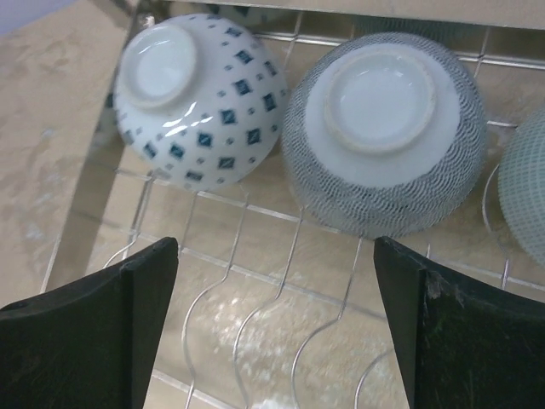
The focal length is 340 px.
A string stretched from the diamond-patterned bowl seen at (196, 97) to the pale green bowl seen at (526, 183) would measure 6.8 inches.
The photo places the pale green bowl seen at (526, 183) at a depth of 6.4 inches.
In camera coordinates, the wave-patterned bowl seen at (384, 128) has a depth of 5.8 inches.
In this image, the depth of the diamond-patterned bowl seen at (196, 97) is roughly 6.9 inches.
